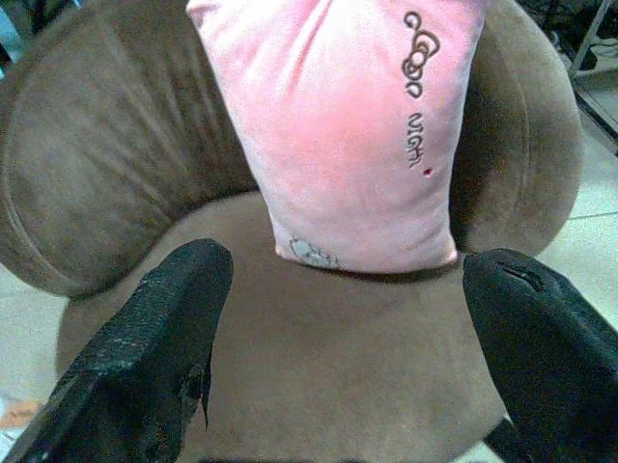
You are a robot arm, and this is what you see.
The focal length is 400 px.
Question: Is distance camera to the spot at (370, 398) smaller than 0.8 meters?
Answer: yes

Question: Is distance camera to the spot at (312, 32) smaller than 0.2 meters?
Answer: no

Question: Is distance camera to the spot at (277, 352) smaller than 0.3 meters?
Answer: no

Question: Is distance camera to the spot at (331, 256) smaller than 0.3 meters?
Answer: no

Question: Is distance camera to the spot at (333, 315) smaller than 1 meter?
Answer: yes

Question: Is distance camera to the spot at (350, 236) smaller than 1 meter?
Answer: yes

